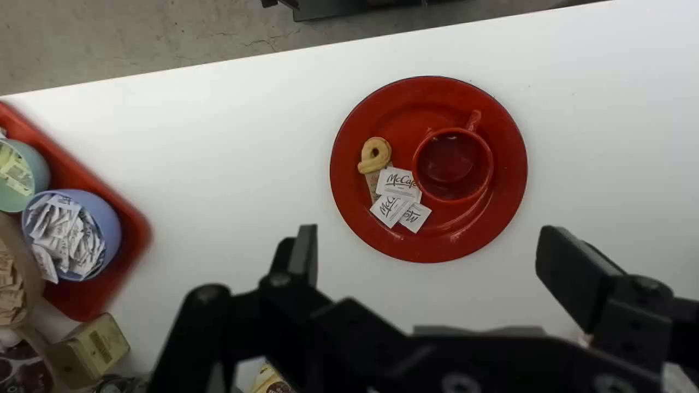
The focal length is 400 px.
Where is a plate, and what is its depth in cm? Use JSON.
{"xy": [412, 115], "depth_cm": 54.2}
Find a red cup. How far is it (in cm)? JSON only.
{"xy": [453, 166], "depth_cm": 54.3}
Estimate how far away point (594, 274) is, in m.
0.127
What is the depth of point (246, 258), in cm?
66.5
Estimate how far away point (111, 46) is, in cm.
157.8
